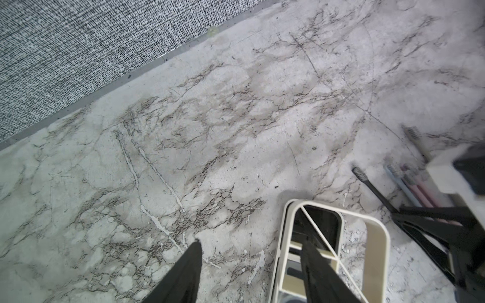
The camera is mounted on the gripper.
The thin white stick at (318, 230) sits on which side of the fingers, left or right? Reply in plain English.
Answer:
Compared with the jaws, the thin white stick at (318, 230) is off to the right.
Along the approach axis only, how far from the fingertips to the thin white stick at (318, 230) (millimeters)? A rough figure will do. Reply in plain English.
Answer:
Looking down the gripper's axis, the fingertips are behind the thin white stick at (318, 230) by 103 millimeters.
